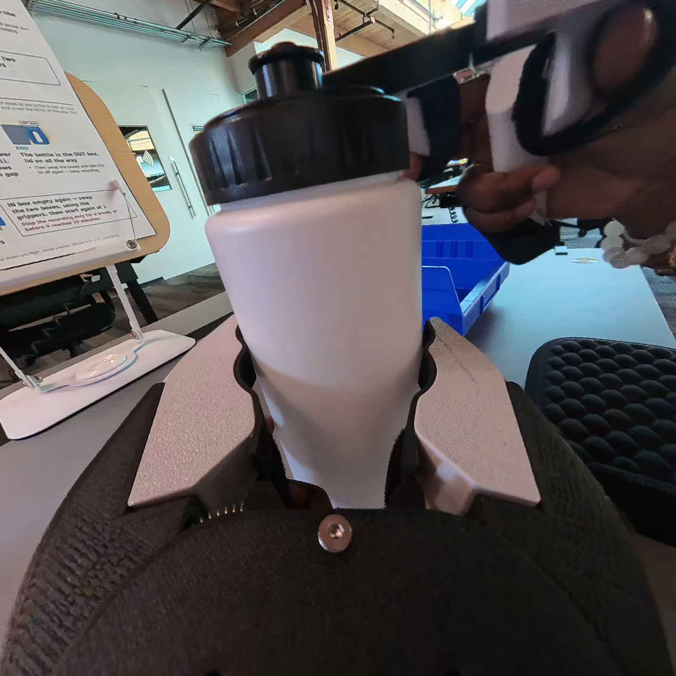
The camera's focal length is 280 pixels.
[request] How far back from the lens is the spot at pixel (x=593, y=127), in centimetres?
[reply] around 10.2 cm
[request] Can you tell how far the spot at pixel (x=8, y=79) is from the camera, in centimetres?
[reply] around 32.2 cm
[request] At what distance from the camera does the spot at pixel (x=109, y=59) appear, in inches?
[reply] around 136.4 in
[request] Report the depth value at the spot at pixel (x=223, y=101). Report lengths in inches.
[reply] around 183.7 in
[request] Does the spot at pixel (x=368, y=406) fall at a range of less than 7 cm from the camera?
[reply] no
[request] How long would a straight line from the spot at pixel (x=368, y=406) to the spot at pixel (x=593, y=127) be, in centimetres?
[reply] around 12.8 cm
